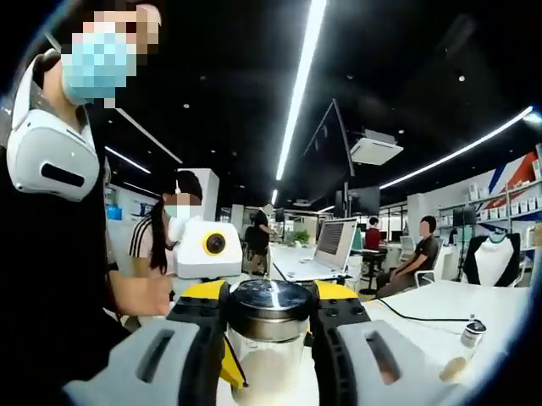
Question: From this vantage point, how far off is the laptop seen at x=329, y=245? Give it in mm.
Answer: Roughly 875mm.

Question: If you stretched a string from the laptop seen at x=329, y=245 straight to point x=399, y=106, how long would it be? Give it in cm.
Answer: Roughly 277.9cm.

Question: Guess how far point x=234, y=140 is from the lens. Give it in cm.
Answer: Roughly 380.5cm.

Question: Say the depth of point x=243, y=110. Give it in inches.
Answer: Roughly 109.3in.

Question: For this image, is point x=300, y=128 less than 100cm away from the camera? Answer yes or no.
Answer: No.

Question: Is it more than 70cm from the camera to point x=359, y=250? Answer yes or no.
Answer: Yes.

